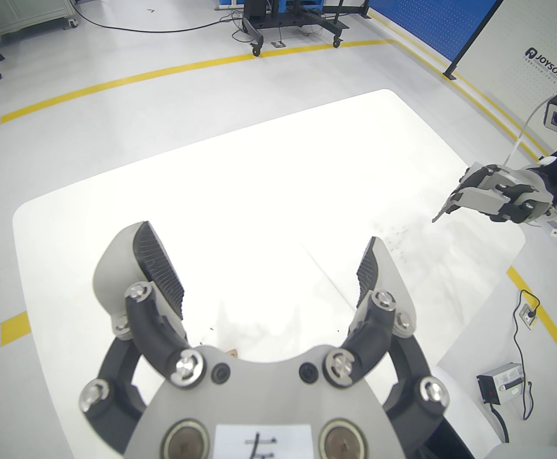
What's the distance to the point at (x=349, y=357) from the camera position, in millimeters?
64 mm.
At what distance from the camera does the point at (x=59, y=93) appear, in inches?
54.7 in.
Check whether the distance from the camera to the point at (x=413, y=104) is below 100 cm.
No.
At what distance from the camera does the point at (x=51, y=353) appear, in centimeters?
26.1 cm.
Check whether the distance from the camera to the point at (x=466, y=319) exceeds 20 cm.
Yes.
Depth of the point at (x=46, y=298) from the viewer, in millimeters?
284 mm.
